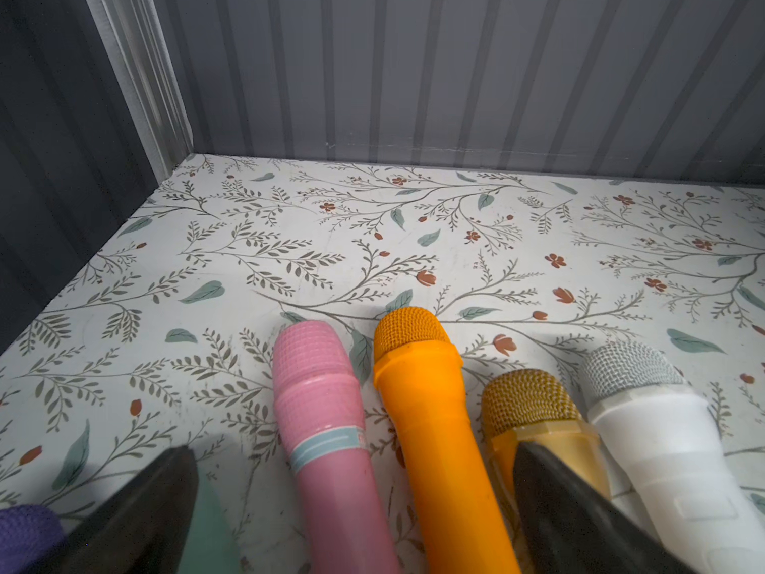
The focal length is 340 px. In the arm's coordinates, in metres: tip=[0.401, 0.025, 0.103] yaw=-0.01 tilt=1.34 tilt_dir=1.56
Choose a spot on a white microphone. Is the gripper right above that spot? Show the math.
White microphone: at (648, 415)
Where the gripper would land: (350, 530)
Offset right in the image ≈ 0.143 m
Offset up in the image ≈ 0.041 m
Image right, in the arm's axes = (cos(yaw), sin(yaw)) = (cos(-0.01), sin(-0.01)) = (1.000, -0.010)
Image up, in the arm's axes = (-sin(yaw), cos(yaw)) = (0.010, 1.000)
Move = offset right * image right + offset up * image up = 0.143 * (1.000, -0.010) + 0.041 * (0.010, 1.000) = (0.143, 0.040) m
Goal = tip + move = (0.401, 0.025) + (0.143, 0.040) = (0.544, 0.065) m
Length of the move = sqrt(0.143^2 + 0.040^2) = 0.148 m
Lined up (within 0.02 m)? 0.148 >= 0.02, so no
